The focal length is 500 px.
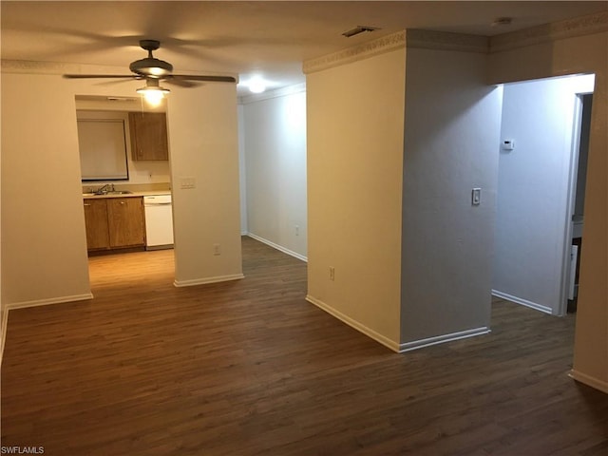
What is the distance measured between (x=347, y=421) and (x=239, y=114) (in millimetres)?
6297

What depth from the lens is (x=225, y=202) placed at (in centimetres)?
573

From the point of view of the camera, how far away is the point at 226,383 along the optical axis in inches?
131

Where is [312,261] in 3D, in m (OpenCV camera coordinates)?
(0.08, 0.33, 4.93)

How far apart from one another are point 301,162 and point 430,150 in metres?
3.17

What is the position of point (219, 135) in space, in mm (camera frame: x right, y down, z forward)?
(-934, -1029, 5566)

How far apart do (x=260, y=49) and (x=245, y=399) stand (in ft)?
8.80

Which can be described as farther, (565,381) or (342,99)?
(342,99)

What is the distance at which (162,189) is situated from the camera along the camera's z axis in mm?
8023

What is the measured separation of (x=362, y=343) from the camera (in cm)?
397

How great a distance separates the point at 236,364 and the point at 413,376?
1.26 meters

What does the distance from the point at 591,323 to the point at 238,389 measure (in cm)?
230

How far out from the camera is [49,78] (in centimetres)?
470

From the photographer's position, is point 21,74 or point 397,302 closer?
point 397,302

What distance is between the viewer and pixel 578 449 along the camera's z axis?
8.46 feet

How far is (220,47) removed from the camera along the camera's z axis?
3.96m

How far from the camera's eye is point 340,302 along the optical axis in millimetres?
4516

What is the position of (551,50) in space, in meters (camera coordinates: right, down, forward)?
(1.63, -1.17, 3.31)

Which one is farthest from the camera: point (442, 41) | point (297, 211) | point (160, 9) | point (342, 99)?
point (297, 211)

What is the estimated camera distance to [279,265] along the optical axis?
6.51 metres

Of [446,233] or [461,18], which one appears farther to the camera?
[446,233]

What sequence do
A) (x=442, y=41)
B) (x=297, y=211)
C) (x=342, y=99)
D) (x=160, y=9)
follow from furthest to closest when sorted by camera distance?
(x=297, y=211)
(x=342, y=99)
(x=442, y=41)
(x=160, y=9)

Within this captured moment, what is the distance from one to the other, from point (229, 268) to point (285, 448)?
11.2 feet
